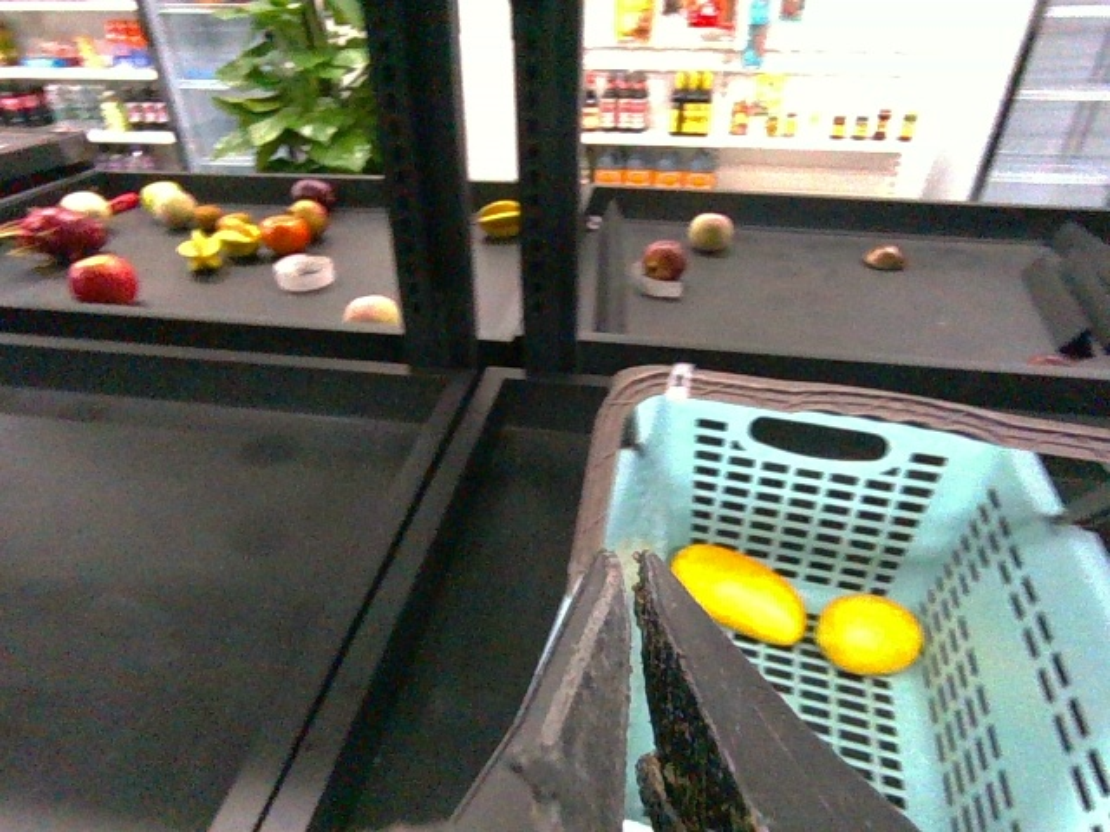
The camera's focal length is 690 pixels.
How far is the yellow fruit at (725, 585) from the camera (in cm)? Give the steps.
True span ≈ 11.8 cm
Opposite edges: (673, 559), (805, 625)
Span in the image = √((805 - 673)² + (625 - 559)²) = 148 px
Distance = focal length × true span / span in the image = 690 × 11.8 / 148 = 55.0 cm
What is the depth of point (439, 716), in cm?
53.1
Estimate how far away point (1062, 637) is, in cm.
39.0
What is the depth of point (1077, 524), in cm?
40.9
